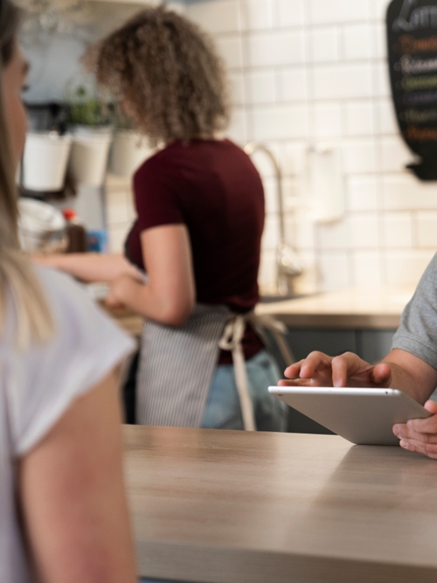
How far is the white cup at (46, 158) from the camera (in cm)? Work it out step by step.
Edges: (46, 133), (46, 192)
Physical size ≈ 19.7 cm
Size in pixels = 192 - 133 = 59 px
Focal length ≈ 940 px
Depth = focal length × physical size / size in pixels = 940 × 19.7 / 59 = 313.9 cm
